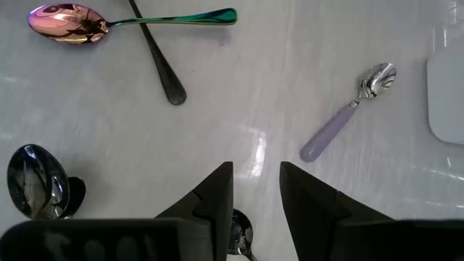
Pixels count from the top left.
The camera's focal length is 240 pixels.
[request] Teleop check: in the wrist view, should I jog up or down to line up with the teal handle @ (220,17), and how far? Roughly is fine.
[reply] up 8 centimeters
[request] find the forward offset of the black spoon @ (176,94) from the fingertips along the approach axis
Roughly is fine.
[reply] roughly 14 centimeters
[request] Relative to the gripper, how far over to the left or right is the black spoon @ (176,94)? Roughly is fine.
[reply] left 7 centimeters
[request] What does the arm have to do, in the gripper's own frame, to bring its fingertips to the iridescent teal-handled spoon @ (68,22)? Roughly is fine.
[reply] left 17 centimeters, then up 7 centimeters, then forward 14 centimeters
